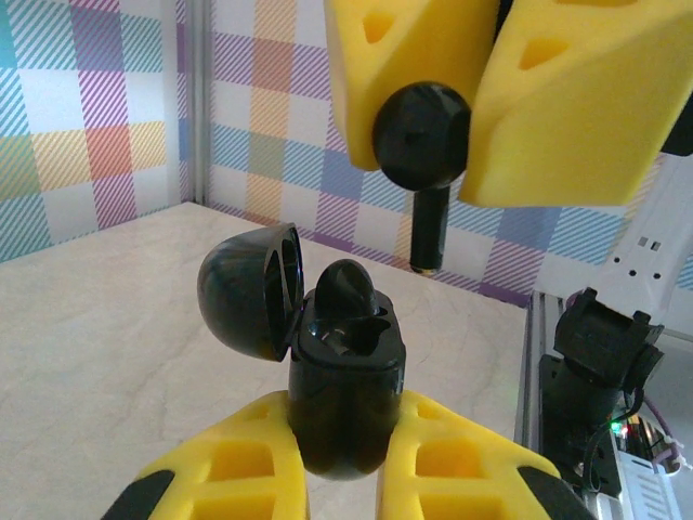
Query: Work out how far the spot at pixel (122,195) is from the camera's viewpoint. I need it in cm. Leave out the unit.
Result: 79.5
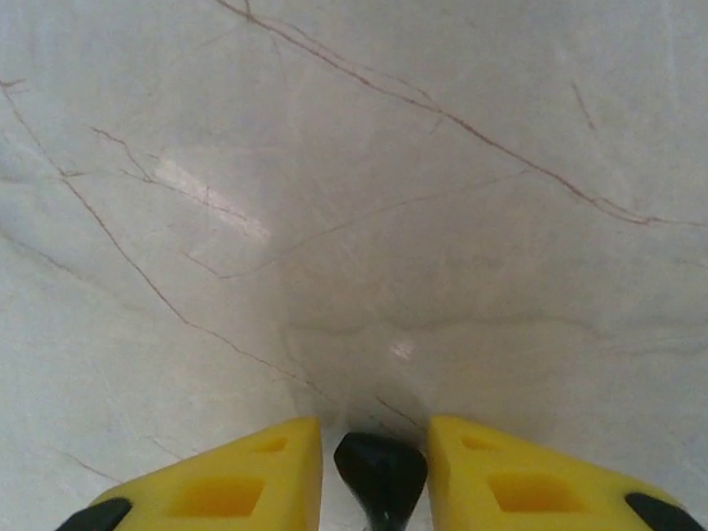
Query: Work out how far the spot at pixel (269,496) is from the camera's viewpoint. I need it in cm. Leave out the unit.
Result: 6.5
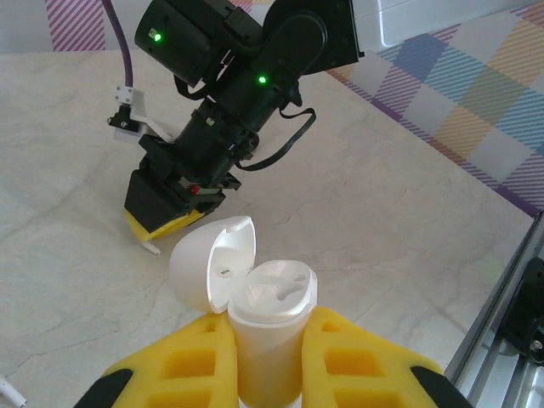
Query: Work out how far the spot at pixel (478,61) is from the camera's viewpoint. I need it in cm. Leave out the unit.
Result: 66.7
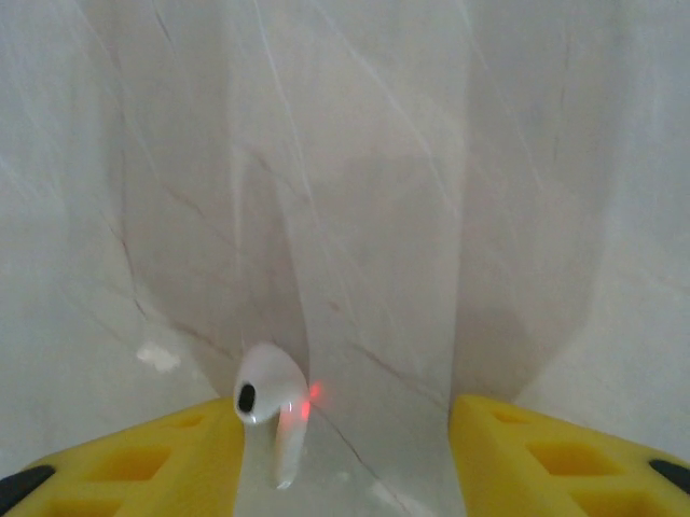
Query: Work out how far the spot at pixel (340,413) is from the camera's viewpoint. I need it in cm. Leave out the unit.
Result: 9.4
